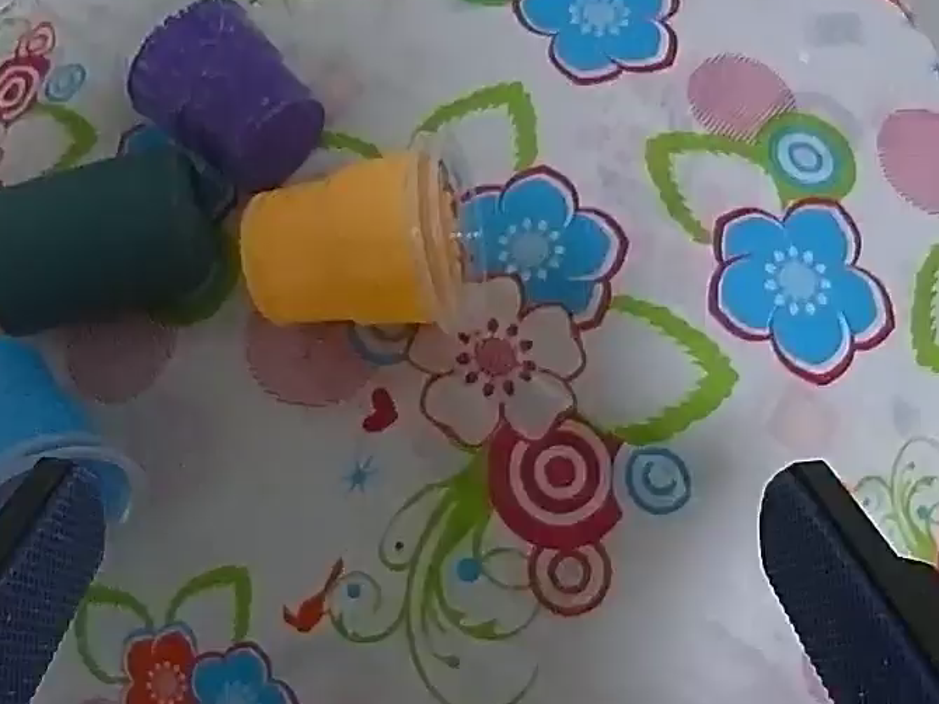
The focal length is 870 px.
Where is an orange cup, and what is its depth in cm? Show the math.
Position in the image: (363, 243)
Endpoints: (342, 169), (359, 322)
Size in the image = √((359 − 342)² + (322 − 169)²) = 154 px
True size ≈ 5.7 cm
Distance from the camera = focal length × true size ÷ size in the image = 870 × 5.7 ÷ 154 = 32.2 cm
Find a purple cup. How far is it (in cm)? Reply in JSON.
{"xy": [208, 73], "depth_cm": 36.2}
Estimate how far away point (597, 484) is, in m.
0.307
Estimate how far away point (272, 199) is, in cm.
32.8
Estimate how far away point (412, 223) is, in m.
0.298
